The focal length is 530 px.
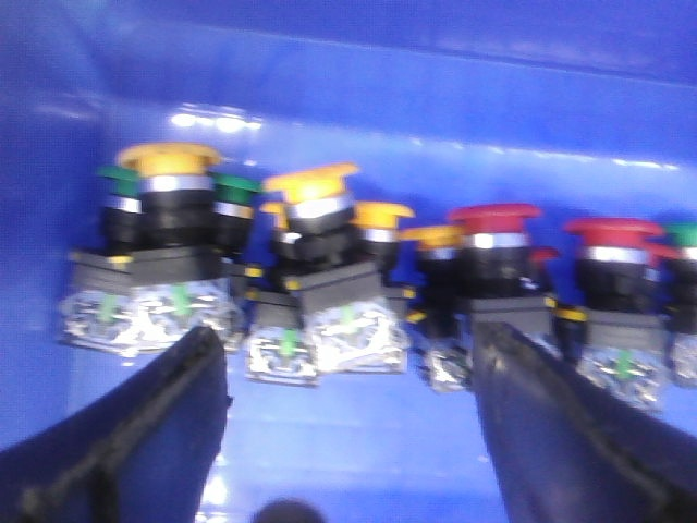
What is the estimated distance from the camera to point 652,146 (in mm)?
285

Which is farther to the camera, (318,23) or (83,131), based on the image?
(318,23)

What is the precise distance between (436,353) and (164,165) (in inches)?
5.53

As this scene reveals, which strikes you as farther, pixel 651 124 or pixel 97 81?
pixel 651 124

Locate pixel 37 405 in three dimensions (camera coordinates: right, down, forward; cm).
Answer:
(-12.6, 6.8, 21.7)

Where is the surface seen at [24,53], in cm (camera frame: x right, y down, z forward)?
(-11.1, -6.2, 18.3)

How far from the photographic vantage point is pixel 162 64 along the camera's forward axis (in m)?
0.263

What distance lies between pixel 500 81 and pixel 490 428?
21.4cm

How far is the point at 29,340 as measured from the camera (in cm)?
20.6

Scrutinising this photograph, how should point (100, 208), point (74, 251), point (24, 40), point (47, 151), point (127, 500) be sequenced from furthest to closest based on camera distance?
point (100, 208) > point (74, 251) > point (47, 151) > point (24, 40) > point (127, 500)

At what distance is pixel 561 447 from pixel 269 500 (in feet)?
0.682

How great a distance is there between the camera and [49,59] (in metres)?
0.200

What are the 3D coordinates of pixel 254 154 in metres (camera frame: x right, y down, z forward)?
(-0.047, -0.041, 0.265)

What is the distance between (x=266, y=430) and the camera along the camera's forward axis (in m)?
0.258

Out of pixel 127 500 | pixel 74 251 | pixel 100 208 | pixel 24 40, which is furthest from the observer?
pixel 100 208

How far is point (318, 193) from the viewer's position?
0.204 metres

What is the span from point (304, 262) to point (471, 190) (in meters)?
0.110

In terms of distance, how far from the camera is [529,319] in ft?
0.703

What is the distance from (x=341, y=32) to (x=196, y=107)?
0.080 metres

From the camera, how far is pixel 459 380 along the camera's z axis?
0.774 feet

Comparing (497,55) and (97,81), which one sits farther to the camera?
(497,55)

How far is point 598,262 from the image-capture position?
22.4cm

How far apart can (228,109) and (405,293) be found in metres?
0.126
